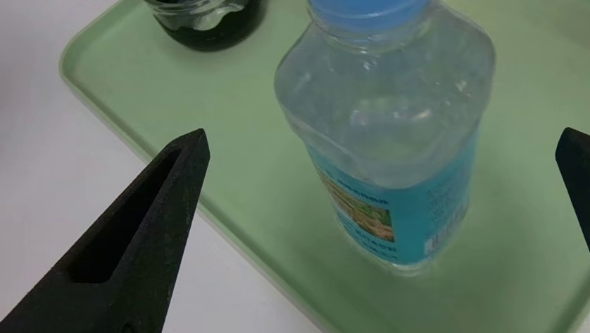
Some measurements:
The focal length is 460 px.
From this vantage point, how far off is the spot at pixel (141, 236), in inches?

Roughly 3.3 in.

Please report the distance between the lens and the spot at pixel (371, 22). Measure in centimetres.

Roughly 10.1 cm.

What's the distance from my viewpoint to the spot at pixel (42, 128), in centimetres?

Roughly 34.8 cm.

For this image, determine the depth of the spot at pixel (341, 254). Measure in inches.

Roughly 9.6 in.

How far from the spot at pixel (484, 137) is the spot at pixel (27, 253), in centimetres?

Roughly 28.5 cm.

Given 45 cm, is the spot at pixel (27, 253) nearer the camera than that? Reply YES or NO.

YES.

